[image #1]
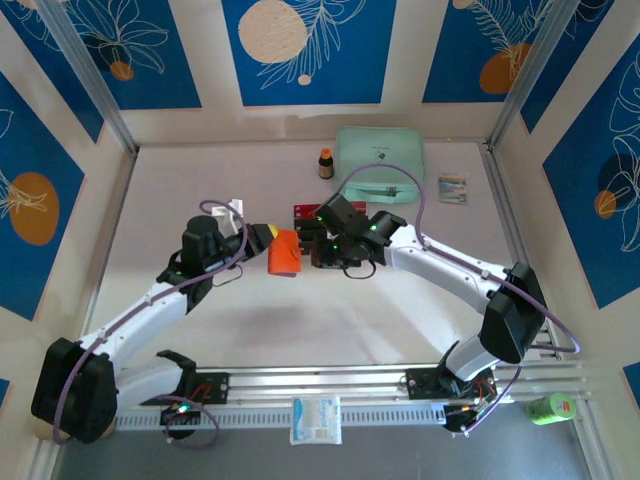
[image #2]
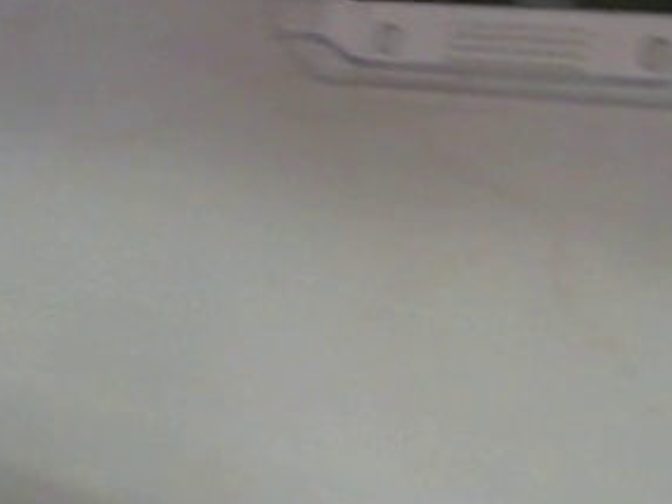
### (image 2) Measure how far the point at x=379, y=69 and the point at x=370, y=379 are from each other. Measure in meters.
0.078 metres

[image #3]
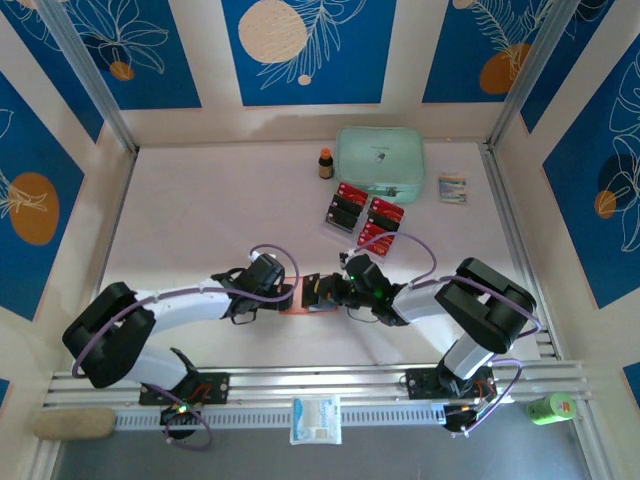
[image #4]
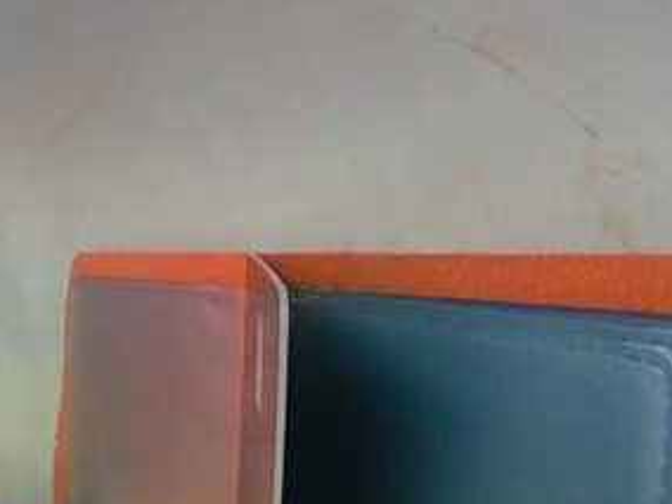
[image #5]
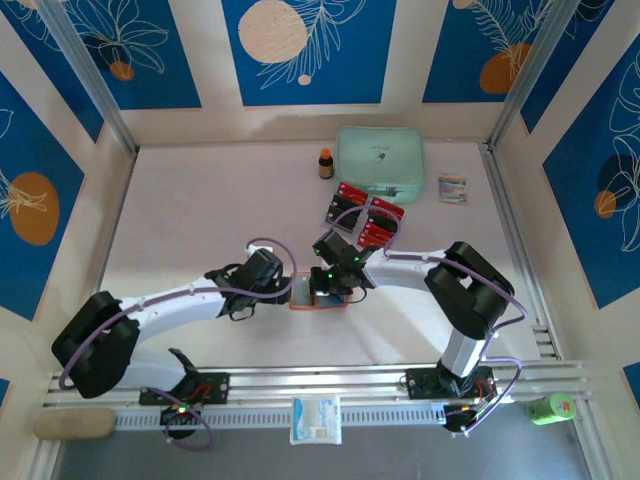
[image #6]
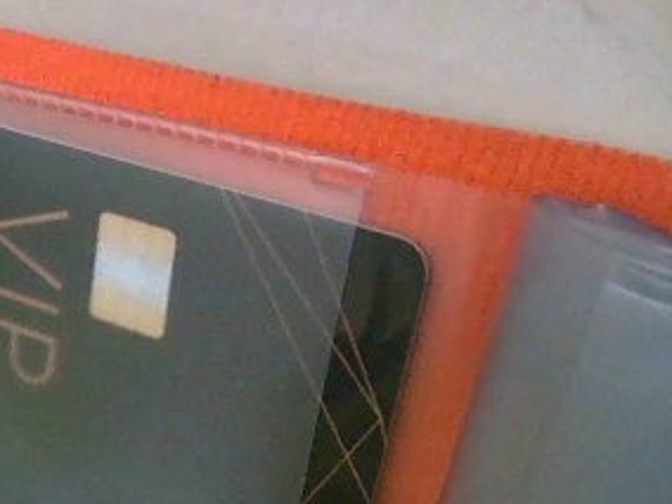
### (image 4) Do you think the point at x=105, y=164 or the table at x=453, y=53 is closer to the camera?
The table at x=453, y=53

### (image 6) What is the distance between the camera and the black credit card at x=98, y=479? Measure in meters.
0.103 metres

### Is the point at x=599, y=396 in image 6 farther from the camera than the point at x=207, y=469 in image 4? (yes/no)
No

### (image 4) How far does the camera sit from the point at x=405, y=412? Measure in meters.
0.098 metres

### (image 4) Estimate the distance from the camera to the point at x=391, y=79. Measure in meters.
0.117 metres

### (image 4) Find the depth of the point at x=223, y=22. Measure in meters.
0.143 metres

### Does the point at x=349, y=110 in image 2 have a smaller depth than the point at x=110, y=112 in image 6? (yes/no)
No

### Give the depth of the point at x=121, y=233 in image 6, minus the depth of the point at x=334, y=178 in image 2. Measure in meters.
-0.145 metres

